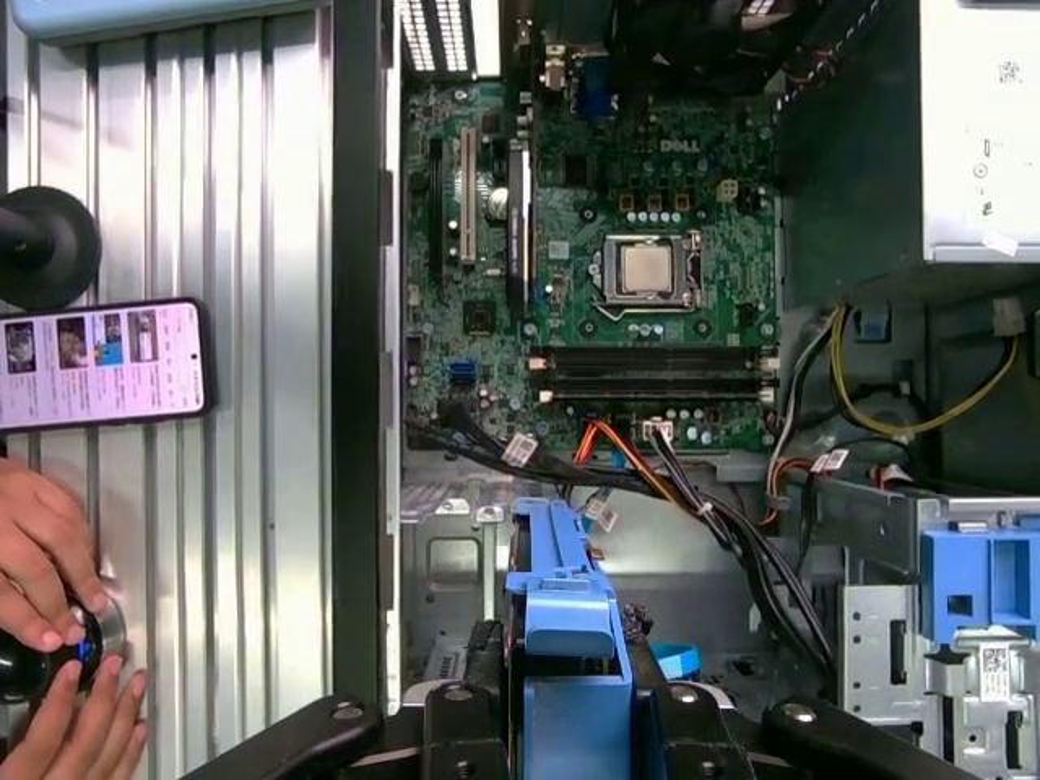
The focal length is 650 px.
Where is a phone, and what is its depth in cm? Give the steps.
Pixel: (117, 364)
Opposite edges: (97, 308), (108, 423)
Apparent span = sqrt((108 - 97)^2 + (423 - 308)^2) = 116 px
Real span: about 7.6 cm
Depth = focal length * real span / apparent span = 650 * 7.6 / 116 = 42.6 cm
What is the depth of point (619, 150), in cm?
42.3
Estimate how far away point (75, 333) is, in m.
0.421
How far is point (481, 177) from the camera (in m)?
0.416
